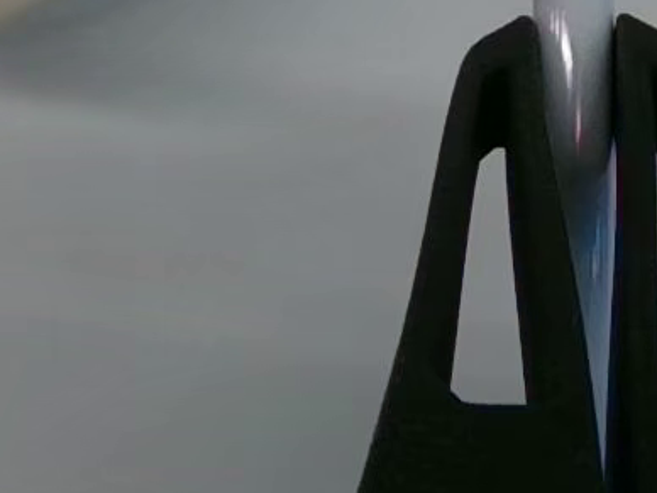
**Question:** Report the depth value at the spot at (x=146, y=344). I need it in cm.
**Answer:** 22.6 cm

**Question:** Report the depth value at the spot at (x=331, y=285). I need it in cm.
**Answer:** 22.0 cm

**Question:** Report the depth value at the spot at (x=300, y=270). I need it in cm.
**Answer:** 22.0 cm

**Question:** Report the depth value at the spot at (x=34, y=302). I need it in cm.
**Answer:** 22.8 cm

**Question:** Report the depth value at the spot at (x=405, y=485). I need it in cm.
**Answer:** 8.4 cm

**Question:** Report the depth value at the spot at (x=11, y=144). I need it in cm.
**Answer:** 22.4 cm

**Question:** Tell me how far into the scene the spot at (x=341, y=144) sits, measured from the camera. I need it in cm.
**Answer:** 21.6 cm

